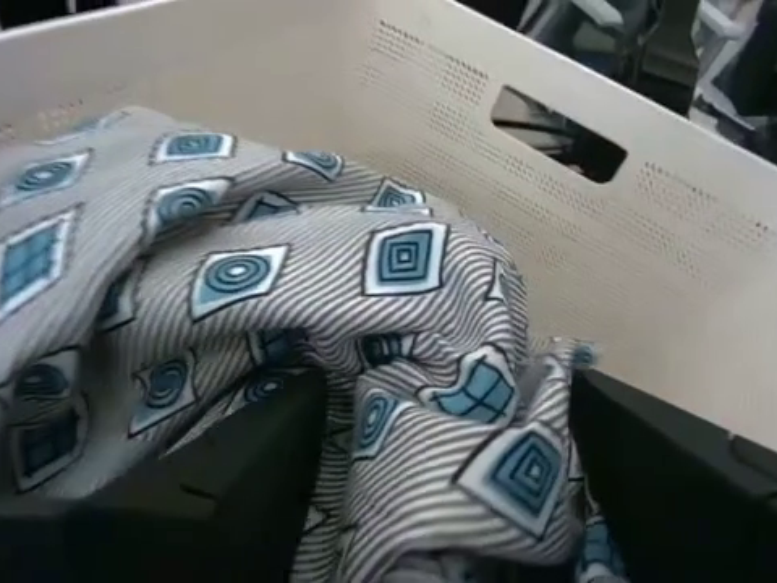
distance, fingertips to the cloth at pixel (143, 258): 7 cm
